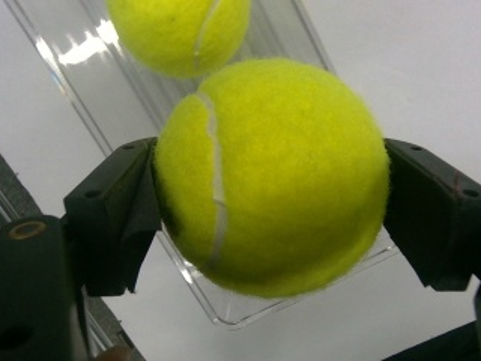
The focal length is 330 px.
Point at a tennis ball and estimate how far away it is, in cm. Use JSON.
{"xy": [272, 161], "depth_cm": 7.8}
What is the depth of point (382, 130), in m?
0.207
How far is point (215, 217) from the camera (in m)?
0.081
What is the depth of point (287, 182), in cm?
7.7
